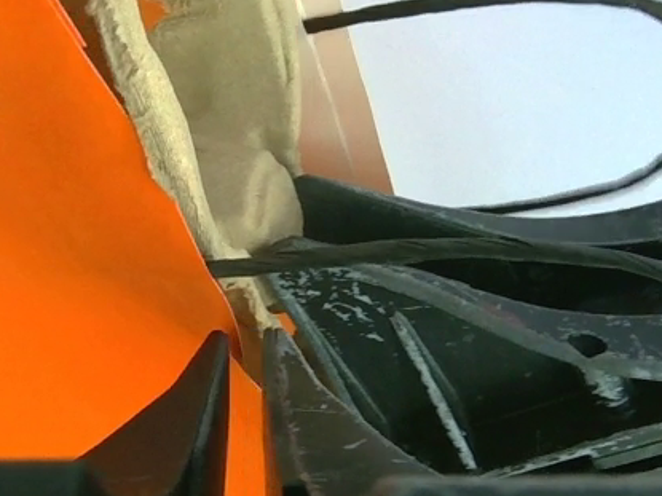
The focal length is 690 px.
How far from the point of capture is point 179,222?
0.133 metres

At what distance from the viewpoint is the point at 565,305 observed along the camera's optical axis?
20.9 cm

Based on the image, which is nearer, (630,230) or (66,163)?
(66,163)

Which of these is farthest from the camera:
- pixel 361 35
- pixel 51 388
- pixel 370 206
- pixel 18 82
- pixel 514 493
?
pixel 361 35

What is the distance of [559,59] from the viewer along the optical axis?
575 millimetres

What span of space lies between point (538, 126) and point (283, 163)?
1.488ft

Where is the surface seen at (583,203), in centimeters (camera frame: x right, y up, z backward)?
(21.3, 3.8, -62.0)

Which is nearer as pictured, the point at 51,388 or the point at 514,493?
the point at 514,493

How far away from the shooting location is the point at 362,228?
0.668ft

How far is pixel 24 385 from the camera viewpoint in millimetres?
178

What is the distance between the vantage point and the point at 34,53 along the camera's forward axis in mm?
112

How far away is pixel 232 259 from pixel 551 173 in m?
0.515

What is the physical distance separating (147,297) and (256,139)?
6.1 cm

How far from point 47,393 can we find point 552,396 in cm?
13.5

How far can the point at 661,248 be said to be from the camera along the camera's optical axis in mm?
208

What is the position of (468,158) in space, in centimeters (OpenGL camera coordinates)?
(11.9, 7.9, -63.2)

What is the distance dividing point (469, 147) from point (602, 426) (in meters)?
0.472

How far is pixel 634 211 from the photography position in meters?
0.220

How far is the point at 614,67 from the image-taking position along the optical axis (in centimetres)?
56.7

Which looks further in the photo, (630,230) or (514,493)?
(630,230)

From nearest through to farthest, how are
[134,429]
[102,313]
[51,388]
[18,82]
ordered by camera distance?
[134,429] → [18,82] → [102,313] → [51,388]

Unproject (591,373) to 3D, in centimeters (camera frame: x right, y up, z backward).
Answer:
(6.1, -3.0, -17.2)

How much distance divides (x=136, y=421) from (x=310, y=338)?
89 millimetres
